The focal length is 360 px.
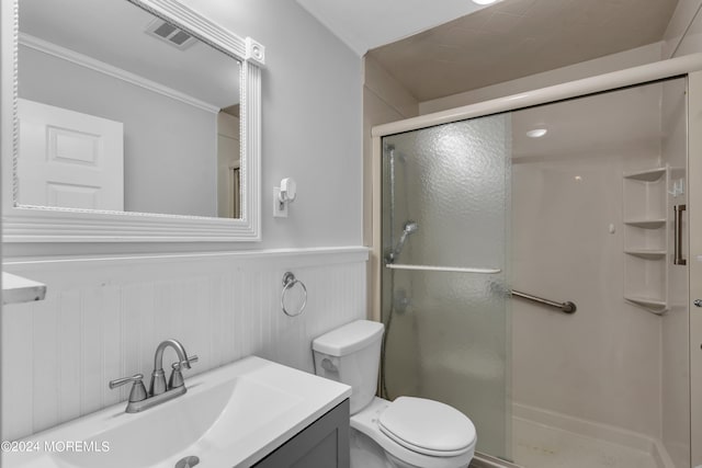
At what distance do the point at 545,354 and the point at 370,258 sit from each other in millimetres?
1310

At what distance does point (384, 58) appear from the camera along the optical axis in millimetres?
2166

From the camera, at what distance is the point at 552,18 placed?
180 centimetres

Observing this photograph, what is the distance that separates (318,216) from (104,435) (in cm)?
109

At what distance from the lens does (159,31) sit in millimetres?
1094

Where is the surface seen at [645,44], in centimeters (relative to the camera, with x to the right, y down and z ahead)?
(164, -105, 203)

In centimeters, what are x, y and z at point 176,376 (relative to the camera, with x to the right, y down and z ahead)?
(-49, 40, 103)

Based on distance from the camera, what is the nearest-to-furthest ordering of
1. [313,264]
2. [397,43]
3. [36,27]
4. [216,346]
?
[36,27]
[216,346]
[313,264]
[397,43]

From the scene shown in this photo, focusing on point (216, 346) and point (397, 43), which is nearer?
point (216, 346)

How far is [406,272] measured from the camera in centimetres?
205

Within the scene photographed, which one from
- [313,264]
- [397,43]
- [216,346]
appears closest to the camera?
[216,346]

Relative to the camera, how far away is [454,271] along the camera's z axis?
6.15 feet

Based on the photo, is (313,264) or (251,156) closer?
(251,156)

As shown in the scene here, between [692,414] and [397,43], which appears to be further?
[397,43]

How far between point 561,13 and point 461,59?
1.82 feet

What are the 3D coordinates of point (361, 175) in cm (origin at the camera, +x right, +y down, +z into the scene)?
(6, -32, 203)

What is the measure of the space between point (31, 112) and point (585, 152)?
8.39 ft

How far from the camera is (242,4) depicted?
133 centimetres

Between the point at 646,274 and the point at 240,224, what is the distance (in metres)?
2.16

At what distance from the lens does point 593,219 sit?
7.14ft

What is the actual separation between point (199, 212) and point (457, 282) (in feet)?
4.23

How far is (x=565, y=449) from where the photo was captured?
2.06 meters

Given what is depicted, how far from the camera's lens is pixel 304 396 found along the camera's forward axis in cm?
103
